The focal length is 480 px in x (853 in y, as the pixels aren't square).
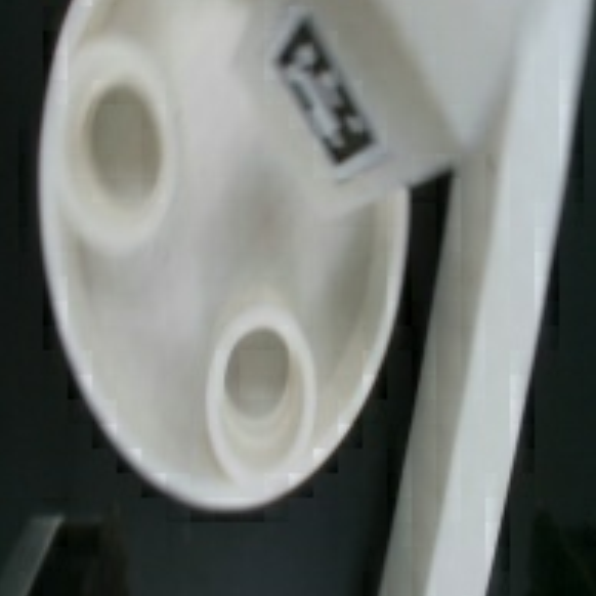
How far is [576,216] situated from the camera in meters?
0.185

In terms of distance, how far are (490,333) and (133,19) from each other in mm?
122

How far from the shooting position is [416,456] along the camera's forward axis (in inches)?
6.88

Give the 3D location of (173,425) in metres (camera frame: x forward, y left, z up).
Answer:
(0.153, 0.039, -0.023)

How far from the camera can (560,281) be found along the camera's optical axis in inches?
7.35

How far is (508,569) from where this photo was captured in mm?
195

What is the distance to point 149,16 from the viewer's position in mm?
147

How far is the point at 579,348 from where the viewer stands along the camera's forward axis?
7.52 inches

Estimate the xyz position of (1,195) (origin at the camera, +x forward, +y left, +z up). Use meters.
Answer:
(0.151, 0.092, 0.018)

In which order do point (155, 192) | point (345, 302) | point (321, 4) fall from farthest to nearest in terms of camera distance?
point (345, 302) > point (155, 192) > point (321, 4)

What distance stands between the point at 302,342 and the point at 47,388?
8.4 centimetres

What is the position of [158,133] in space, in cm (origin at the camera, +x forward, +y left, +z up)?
(14.8, 4.3, 2.8)

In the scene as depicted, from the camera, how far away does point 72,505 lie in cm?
16.3

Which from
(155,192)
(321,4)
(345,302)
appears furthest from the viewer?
(345,302)

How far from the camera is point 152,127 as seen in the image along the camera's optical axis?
14.9 centimetres

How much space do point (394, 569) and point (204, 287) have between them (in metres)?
0.090

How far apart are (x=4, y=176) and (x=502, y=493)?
0.548 feet

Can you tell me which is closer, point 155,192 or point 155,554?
point 155,192

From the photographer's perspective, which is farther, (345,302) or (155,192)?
(345,302)

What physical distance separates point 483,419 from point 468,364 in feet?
0.037

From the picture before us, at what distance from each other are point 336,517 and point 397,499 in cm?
2.4

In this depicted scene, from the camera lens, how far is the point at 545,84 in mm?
146
